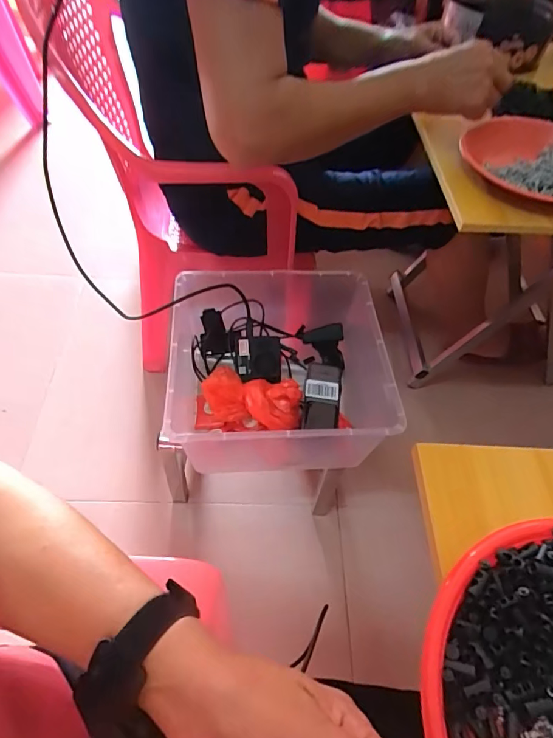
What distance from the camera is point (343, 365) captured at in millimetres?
833

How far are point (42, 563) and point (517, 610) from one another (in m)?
0.298

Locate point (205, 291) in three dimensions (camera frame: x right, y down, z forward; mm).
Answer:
(-108, -118, 718)

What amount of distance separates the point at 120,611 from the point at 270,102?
47.1 cm

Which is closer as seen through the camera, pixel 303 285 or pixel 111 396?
pixel 303 285

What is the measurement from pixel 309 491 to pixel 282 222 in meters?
0.489

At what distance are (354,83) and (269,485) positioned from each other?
66.0 centimetres

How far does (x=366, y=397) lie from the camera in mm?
777

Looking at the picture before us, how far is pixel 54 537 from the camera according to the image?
0.292m

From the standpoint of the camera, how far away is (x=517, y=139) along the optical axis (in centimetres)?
65.8

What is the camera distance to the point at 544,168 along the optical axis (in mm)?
612

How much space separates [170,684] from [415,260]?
3.751 feet

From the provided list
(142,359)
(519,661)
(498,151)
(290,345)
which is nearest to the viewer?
(519,661)

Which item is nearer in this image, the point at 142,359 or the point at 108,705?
the point at 108,705

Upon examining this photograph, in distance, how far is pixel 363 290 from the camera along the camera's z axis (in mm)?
764

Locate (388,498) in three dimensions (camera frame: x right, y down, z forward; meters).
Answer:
(0.212, 0.246, 0.893)

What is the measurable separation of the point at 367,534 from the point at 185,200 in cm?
65.7

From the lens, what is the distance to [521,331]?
1162mm

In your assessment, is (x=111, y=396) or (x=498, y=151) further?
(x=111, y=396)

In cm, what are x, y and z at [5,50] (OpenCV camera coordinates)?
(-76.5, -90.0, 133.1)

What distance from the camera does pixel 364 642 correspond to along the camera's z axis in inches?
32.03

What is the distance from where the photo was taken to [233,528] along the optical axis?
88.2 cm

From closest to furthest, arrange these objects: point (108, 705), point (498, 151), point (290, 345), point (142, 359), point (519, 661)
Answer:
point (108, 705) < point (519, 661) < point (498, 151) < point (290, 345) < point (142, 359)
